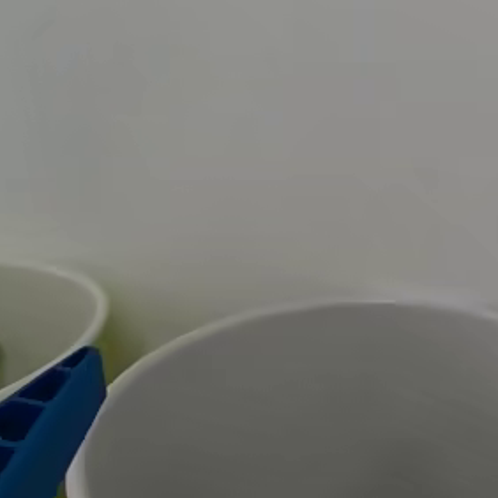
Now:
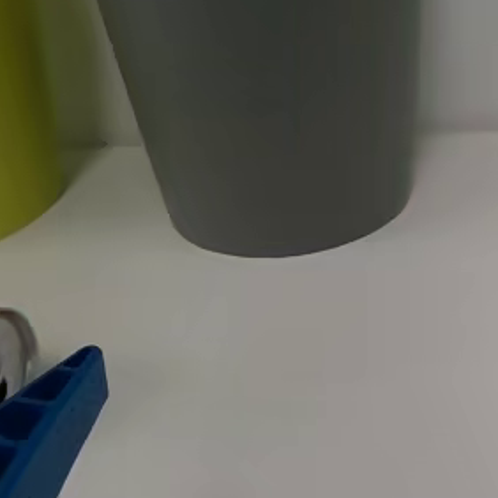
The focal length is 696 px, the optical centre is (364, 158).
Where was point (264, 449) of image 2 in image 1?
out of view
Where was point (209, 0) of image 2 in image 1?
out of view
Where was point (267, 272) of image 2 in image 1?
out of view
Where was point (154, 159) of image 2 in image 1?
out of view
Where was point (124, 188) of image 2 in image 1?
out of view
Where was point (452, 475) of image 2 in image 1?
out of view
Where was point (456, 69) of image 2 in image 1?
out of view
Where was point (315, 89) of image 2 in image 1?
out of view
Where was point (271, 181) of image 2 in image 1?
out of view
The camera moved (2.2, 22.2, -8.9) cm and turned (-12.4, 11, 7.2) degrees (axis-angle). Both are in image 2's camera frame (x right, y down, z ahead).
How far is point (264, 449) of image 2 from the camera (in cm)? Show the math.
In image 1: out of view, so can't triangulate
Depth by eye ≈ 26.1 cm
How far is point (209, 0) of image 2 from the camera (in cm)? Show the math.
In image 1: out of view, so can't triangulate
Depth by eye ≈ 31.6 cm
